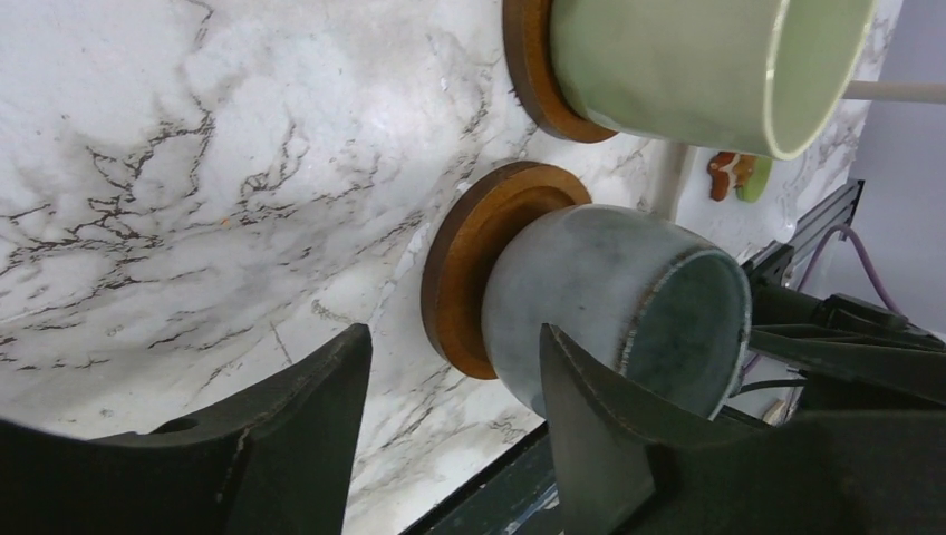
To be in line with the pale green mug seen at (711, 73), the fingertips should slide 7.9 cm to the right.
The lateral correction needed for the brown coaster seen at (527, 190) is to the right.
